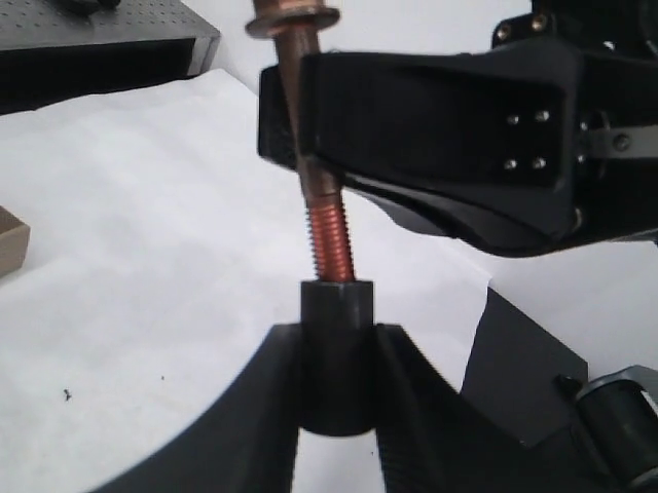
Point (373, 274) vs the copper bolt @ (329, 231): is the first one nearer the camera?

No

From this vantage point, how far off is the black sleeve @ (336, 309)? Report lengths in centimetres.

Roughly 11 centimetres from the viewpoint.

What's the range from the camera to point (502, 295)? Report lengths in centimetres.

Depth: 80 centimetres.

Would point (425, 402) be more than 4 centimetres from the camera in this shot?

Yes

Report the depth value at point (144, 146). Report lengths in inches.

25 inches.

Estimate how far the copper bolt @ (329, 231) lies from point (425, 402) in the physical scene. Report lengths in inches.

My estimate is 2 inches.

